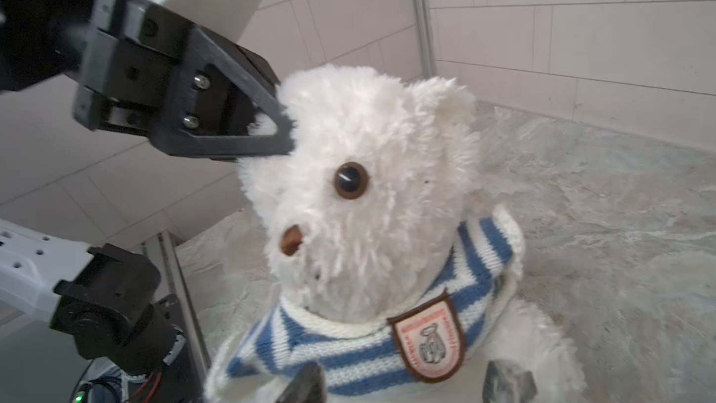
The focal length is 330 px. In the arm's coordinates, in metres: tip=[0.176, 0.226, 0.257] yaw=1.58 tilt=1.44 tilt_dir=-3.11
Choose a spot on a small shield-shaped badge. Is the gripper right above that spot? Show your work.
Small shield-shaped badge: at (431, 343)
Spot straight below the gripper: below the image
Error right in the image: about 0.008 m
Error up in the image: about 0.034 m
Image right, in the arm's axes = (cos(yaw), sin(yaw)) = (cos(1.58), sin(1.58)) = (-0.009, 1.000)
Image up, in the arm's axes = (-sin(yaw), cos(yaw)) = (-1.000, -0.009)
Move = error right * image right + error up * image up = 0.008 * (-0.009, 1.000) + 0.034 * (-1.000, -0.009) = (-0.034, 0.008) m
New position = tip + move = (0.176, 0.226) + (-0.034, 0.008) = (0.142, 0.234) m
Distance to move = sqrt((-0.034)^2 + 0.008^2) = 0.035 m
Lined up (within 0.02 m)? 0.035 >= 0.02, so no
